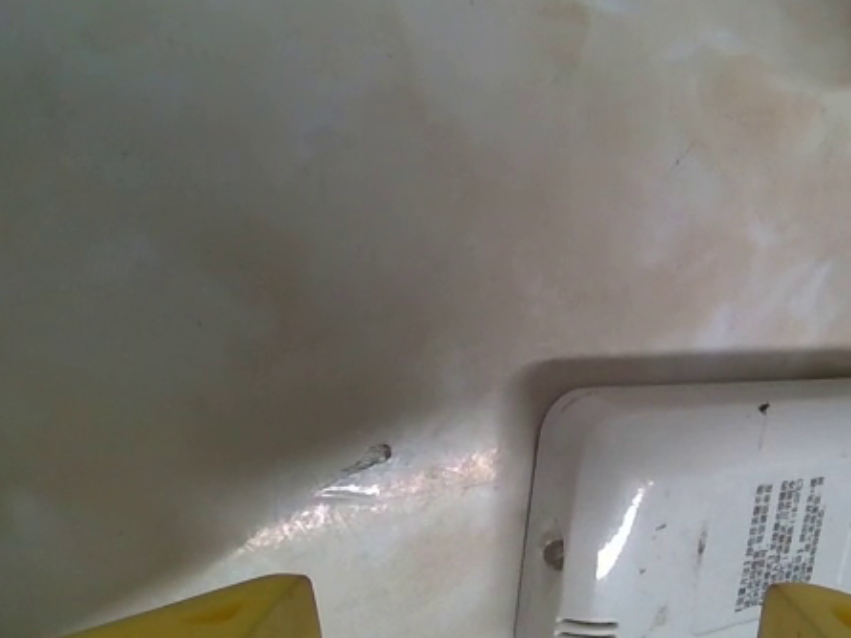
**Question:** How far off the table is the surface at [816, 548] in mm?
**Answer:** It's 18 mm up.

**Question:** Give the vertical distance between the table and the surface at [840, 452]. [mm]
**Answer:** Its height is 17 mm.

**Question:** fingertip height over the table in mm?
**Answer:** I'd estimate 33 mm.

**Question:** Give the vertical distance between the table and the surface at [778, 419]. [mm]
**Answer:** Its height is 15 mm.

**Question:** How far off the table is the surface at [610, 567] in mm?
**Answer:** It's 16 mm up.

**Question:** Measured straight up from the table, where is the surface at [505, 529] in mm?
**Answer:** It's 0 mm up.

